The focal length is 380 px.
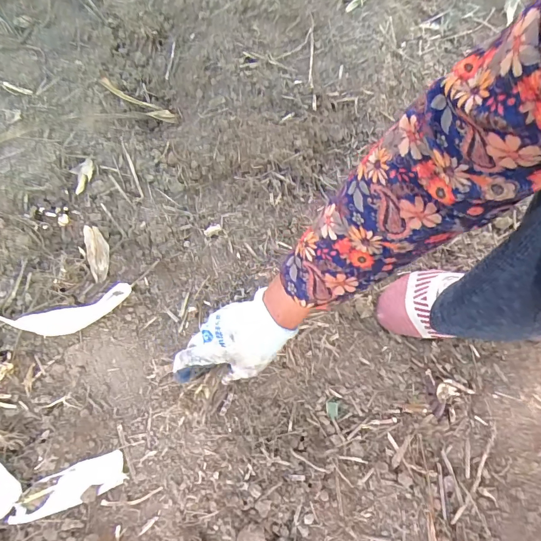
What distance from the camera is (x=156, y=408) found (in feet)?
1.48

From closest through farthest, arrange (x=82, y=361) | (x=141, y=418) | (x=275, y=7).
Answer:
(x=141, y=418), (x=82, y=361), (x=275, y=7)

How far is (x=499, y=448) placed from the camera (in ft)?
1.52

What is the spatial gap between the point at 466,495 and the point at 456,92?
0.44m

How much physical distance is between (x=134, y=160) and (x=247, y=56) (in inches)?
11.27

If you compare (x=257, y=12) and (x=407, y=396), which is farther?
(x=257, y=12)

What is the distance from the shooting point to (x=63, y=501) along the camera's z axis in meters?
0.42

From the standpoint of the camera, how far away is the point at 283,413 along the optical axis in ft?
1.54

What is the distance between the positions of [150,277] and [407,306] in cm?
35.0

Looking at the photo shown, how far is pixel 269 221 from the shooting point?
0.55 m

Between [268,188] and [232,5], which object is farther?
[232,5]

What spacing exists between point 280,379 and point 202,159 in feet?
1.18

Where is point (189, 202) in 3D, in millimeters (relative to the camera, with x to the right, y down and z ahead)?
(-124, -104, 588)

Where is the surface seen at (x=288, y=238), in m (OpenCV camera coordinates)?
(0.025, -0.046, 0.541)

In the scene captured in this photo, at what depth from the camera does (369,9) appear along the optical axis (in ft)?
2.53

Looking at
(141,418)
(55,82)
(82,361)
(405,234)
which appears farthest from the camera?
(55,82)

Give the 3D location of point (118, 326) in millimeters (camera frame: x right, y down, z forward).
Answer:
(-200, 73, 506)

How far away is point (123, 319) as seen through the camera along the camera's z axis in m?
0.51

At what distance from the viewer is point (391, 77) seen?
2.214ft

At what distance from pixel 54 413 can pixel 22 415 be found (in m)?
0.04

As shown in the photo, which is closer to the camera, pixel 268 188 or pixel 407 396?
pixel 407 396

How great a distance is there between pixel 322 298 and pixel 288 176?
0.27 meters

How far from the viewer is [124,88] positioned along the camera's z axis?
27.90 inches
